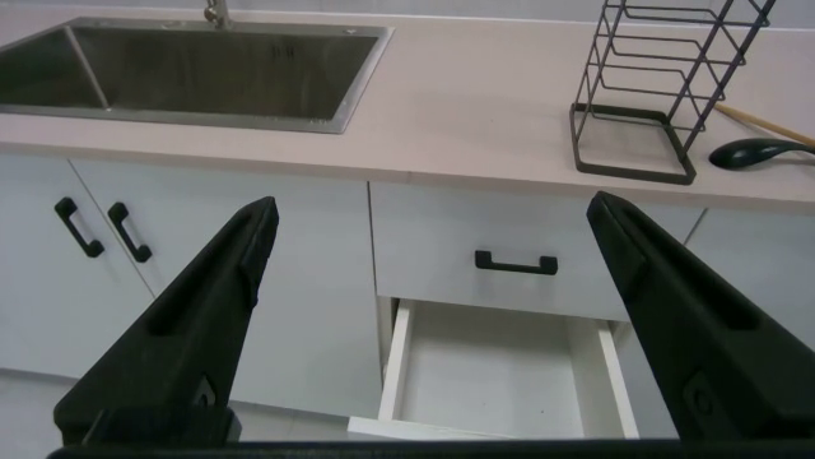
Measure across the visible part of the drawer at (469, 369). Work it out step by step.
Actual size ≈ 31.9 cm
Opposite edges: (386, 369), (619, 369)
Size in the image = 619 - 386 = 233 px
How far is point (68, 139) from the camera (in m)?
0.48
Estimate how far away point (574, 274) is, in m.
0.53
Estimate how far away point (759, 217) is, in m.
0.44
